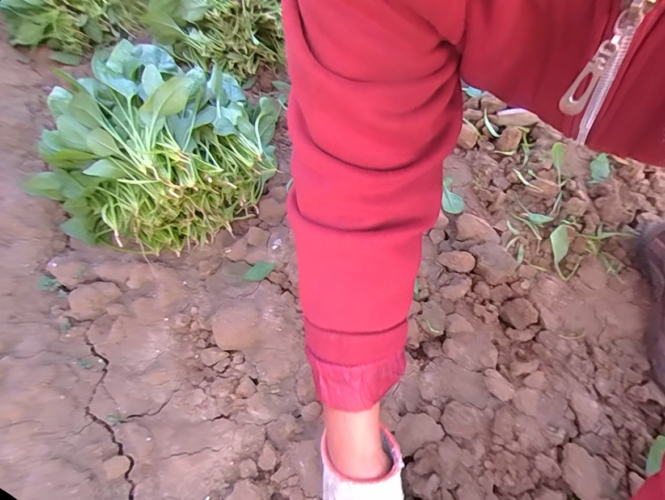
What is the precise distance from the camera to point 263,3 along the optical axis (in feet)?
2.506

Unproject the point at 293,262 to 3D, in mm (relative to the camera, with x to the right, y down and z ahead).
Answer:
(-63, 20, 567)

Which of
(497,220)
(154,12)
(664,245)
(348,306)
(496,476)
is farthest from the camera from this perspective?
(154,12)

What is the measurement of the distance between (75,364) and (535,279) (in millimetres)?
683

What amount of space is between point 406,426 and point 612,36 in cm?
43.7

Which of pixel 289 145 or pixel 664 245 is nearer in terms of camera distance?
pixel 664 245

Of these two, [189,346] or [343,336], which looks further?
[189,346]

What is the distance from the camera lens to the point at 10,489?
0.394 metres

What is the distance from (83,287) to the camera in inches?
20.65

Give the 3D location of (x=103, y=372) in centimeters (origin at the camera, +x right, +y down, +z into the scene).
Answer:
(-32.4, 17.3, 50.3)

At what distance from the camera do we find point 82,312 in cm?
52.0

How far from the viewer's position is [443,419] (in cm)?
46.0

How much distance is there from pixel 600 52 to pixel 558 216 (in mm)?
529

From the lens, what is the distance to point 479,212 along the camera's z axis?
63.4cm

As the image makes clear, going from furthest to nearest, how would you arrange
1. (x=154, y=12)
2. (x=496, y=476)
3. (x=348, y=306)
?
(x=154, y=12)
(x=496, y=476)
(x=348, y=306)

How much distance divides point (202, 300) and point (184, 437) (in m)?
0.193

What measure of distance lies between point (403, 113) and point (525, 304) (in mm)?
414

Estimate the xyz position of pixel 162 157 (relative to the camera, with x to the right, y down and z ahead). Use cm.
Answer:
(-23.8, -12.9, 49.9)

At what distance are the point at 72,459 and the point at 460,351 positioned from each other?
512 millimetres

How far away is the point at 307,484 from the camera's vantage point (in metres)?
0.430

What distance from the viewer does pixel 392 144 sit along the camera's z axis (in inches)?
9.57

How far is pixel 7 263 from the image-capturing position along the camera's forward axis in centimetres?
52.0
